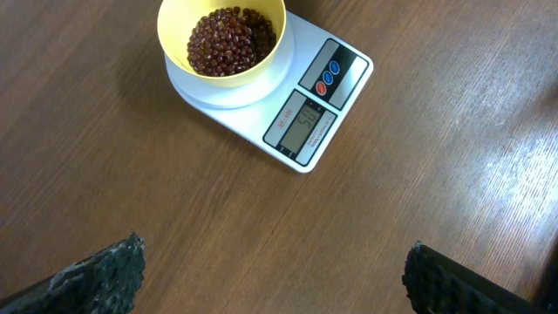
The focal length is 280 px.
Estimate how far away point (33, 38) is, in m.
0.365
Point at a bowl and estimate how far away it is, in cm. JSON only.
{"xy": [180, 12], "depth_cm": 28.1}
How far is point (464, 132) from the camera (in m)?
0.313
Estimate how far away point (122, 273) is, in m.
0.083
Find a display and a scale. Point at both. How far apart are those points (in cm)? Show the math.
Display: at (307, 119), depth ≈ 30.5 cm
Scale: at (285, 110), depth ≈ 30.4 cm
Offset in the image plane ≈ 2.5 cm
Depth offset = 30.5 − 30.4 = 0.1 cm
Straight-line distance = √(offset in the image plane² + depth offset²) = √(2.5² + 0.1²) = 2.5 cm
